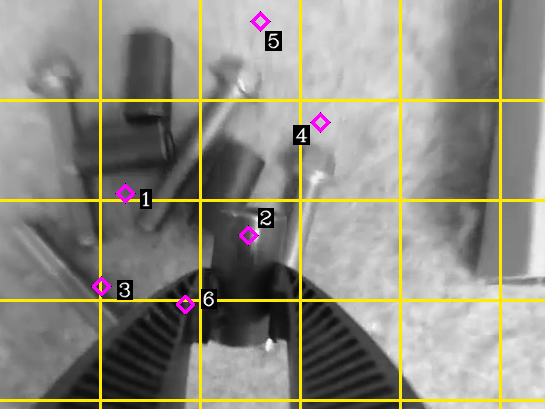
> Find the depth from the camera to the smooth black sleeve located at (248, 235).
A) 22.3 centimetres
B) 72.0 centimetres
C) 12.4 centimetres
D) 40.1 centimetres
C
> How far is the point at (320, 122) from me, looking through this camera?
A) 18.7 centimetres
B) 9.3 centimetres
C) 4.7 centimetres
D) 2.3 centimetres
A
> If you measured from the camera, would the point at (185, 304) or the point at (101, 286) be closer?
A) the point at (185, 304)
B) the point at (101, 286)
A
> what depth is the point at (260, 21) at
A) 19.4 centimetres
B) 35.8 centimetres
A
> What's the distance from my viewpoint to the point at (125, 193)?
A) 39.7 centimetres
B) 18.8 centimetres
B
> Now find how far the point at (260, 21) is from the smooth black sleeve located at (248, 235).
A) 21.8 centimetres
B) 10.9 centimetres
B
